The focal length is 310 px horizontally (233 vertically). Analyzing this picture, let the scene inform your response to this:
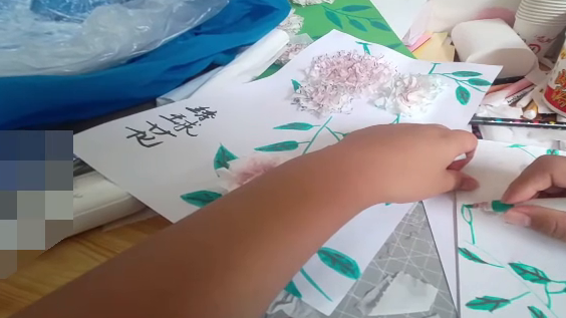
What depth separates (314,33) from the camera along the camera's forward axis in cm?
37.7

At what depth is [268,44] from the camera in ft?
1.041

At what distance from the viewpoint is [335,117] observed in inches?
10.80

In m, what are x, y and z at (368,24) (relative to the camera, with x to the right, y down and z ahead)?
(0.100, -0.221, 0.353)

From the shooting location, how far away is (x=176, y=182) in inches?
9.19

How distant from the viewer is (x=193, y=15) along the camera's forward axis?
0.953 feet

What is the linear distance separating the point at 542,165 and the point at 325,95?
188 mm

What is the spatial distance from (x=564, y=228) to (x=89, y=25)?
0.361 metres

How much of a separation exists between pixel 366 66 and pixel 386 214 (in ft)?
0.633

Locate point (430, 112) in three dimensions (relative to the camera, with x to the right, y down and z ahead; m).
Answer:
(0.125, -0.052, 0.248)

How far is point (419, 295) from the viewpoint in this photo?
16.2 cm

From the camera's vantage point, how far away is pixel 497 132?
243 mm

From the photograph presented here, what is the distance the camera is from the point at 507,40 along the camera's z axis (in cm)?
30.0

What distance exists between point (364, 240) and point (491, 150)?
0.134 meters

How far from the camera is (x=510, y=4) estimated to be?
1.115 feet

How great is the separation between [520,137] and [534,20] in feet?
0.779

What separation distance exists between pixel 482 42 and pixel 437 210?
0.940ft

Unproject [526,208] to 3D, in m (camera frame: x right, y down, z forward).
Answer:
(0.125, 0.037, 0.142)
